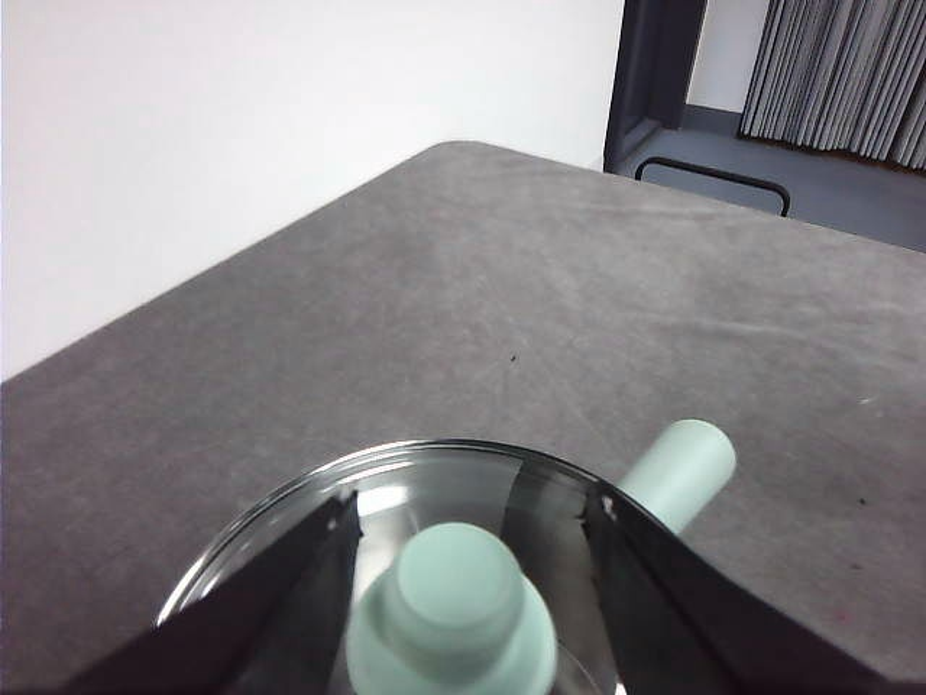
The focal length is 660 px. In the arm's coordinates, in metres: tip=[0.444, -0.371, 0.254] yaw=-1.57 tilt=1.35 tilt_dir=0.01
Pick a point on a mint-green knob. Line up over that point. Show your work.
Mint-green knob: pixel (452, 621)
Spot straight below the gripper: (484, 610)
Error right in the image ~ -0.006 m
Error up in the image ~ -0.002 m
Image right, in the arm's axes = (cos(yaw), sin(yaw)) = (cos(-1.57), sin(-1.57)) = (0.001, -1.000)
Image up, in the arm's axes = (-sin(yaw), cos(yaw)) = (1.000, 0.001)
Move = error right * image right + error up * image up = -0.006 * (0.001, -1.000) + (-0.002) * (1.000, 0.001) = (-0.002, 0.006) m
New position = tip + move = (0.444, -0.371) + (-0.002, 0.006) = (0.442, -0.365) m
Length of the move = sqrt((-0.002)**2 + 0.006**2) = 0.006 m
Lined up before the move (within 0.02 m)? 0.006 < 0.02, so yes
